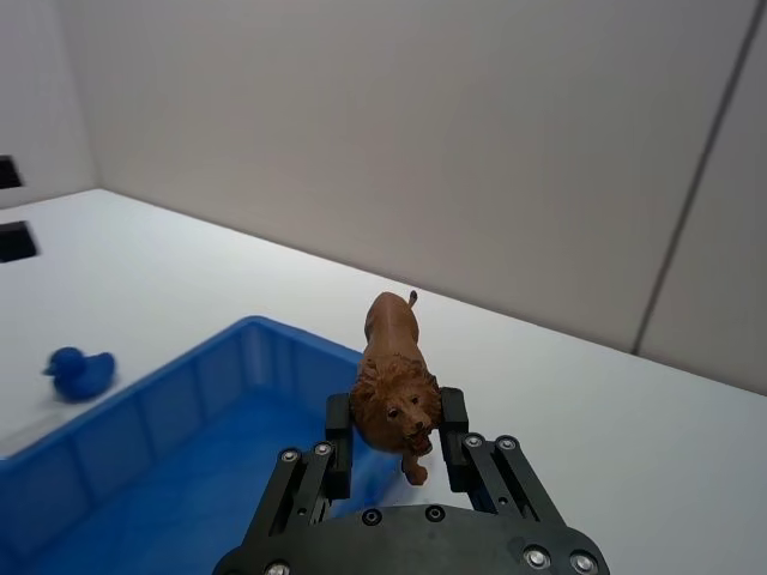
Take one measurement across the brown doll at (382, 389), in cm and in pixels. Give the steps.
True size: about 2.9 cm
Opposite edges: (352, 392), (438, 386)
Apparent size = sqrt((438 - 352)^2 + (392 - 386)^2) = 86 px
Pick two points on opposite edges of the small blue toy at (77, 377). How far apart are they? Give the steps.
True size: about 4.1 cm
Opposite edges: (74, 400), (81, 352)
Apparent size = sqrt((81 - 74)^2 + (400 - 352)^2) = 49 px
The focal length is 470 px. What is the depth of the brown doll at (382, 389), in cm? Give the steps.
Distance from the camera = focal length * true size / apparent size = 470 * 2.9 / 86 = 15.8 cm
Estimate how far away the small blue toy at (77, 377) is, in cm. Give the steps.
Distance from the camera = focal length * true size / apparent size = 470 * 4.1 / 49 = 39.3 cm
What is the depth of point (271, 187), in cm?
69.3
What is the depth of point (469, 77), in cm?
49.1
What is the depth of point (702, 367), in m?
0.479
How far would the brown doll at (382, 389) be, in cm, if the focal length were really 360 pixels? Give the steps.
Distance from the camera = focal length * true size / apparent size = 360 * 2.9 / 86 = 12.1 cm
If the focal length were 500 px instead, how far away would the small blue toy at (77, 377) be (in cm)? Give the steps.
Distance from the camera = focal length * true size / apparent size = 500 * 4.1 / 49 = 41.8 cm
